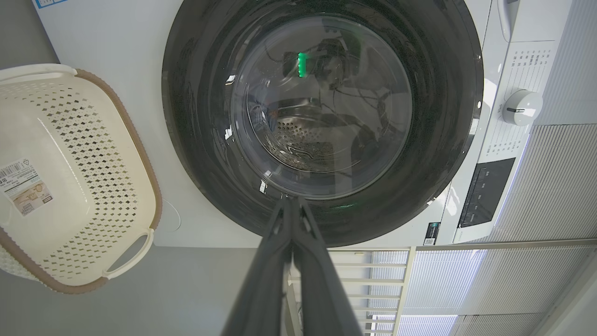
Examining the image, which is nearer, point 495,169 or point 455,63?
point 455,63

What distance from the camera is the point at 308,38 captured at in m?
0.321

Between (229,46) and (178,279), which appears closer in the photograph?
(229,46)

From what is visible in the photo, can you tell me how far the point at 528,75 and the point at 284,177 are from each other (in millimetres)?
398

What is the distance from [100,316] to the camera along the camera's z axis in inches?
16.56

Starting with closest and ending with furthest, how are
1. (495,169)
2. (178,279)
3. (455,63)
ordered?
(455,63), (495,169), (178,279)

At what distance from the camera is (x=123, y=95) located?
1.236 feet

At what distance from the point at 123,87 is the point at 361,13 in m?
0.386

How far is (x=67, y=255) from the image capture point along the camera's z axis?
34.4cm

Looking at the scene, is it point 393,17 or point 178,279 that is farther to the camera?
point 178,279

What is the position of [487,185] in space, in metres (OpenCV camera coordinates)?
(0.329, 0.041, 0.382)

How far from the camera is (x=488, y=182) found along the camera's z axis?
378 mm

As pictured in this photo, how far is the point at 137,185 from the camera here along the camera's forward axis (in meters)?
0.424

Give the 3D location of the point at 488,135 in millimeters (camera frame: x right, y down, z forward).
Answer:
(296, -42, 341)

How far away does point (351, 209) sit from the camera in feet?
1.295

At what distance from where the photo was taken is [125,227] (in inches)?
15.76

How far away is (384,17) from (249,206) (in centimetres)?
34.9

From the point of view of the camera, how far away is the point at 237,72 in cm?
34.7

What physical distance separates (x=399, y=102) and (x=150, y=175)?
452 mm

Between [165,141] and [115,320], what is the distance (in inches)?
15.57

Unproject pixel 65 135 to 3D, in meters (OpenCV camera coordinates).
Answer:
(-0.400, -0.046, 0.377)

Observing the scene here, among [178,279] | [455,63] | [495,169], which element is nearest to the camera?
[455,63]

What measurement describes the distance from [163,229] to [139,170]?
0.580ft
